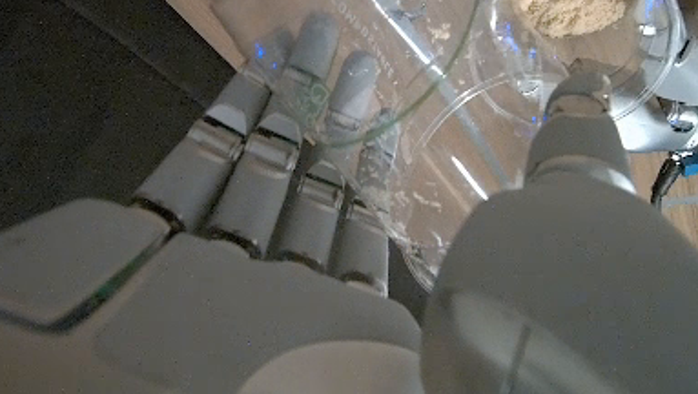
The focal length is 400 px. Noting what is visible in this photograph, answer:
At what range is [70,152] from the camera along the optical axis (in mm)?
432

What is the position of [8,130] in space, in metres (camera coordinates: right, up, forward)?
(-0.338, 0.062, 0.395)

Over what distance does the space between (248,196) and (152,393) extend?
58mm

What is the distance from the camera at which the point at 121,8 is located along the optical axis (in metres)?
0.49

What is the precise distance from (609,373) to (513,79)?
0.08 m

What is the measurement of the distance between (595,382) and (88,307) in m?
0.07

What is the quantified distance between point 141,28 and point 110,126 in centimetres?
13.2

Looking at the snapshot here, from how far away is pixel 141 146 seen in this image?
19.15 inches

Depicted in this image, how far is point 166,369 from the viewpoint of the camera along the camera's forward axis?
55mm

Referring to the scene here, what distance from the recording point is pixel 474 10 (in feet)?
0.34

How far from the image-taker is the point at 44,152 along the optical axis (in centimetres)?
41.5

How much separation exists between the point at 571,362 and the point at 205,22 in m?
0.59

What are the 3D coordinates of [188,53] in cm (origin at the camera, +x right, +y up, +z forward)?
(-22.3, 18.5, 54.9)

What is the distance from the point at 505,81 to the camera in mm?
112

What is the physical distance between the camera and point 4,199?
1.266 ft

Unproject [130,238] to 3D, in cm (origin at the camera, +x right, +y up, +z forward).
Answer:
(-3.8, -0.6, 7.1)

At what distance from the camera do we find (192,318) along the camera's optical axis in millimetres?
62
